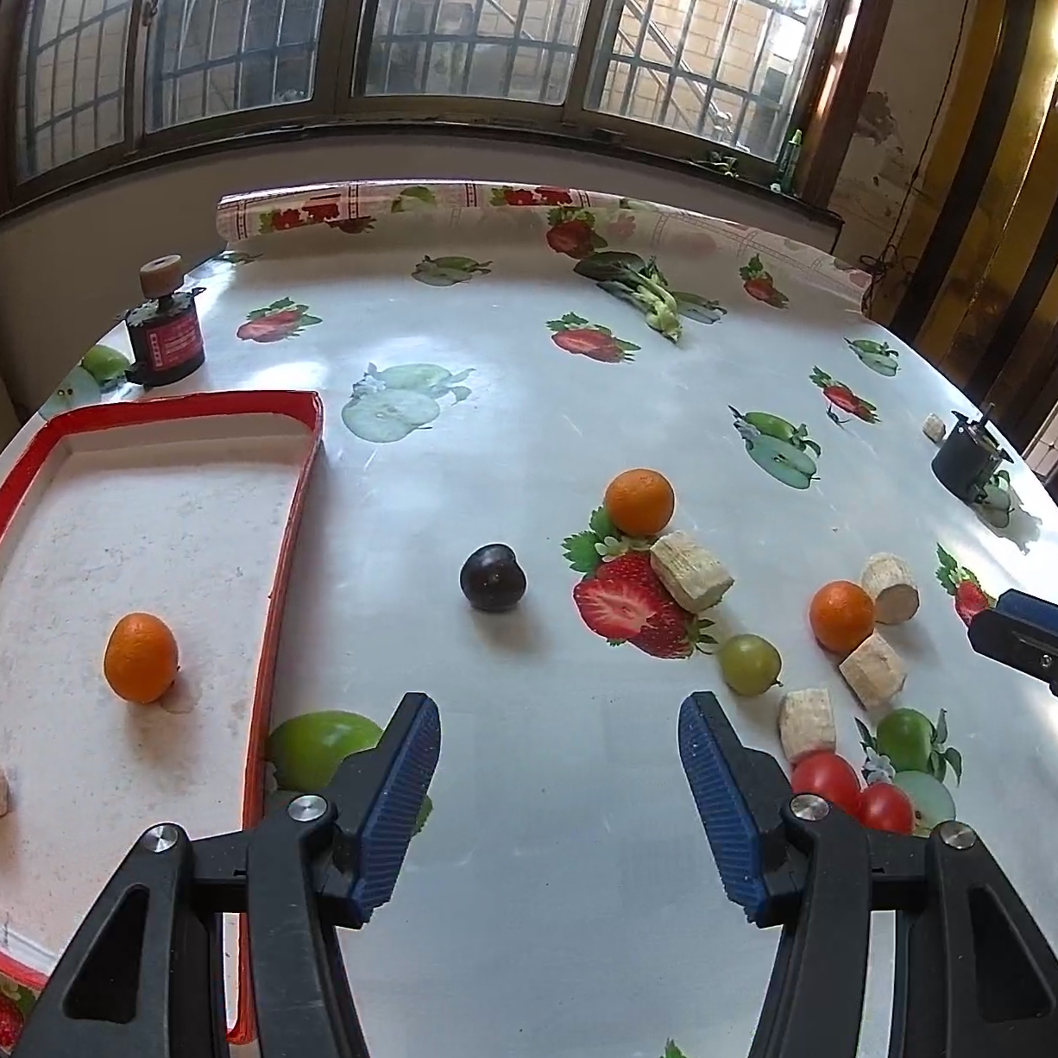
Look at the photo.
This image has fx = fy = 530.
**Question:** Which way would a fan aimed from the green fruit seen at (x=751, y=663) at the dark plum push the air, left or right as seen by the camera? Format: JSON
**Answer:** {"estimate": "left"}

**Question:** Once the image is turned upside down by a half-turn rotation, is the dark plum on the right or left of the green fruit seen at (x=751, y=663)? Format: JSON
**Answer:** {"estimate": "right"}

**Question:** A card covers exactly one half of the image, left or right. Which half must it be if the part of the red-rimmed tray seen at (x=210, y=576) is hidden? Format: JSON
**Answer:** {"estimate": "left"}

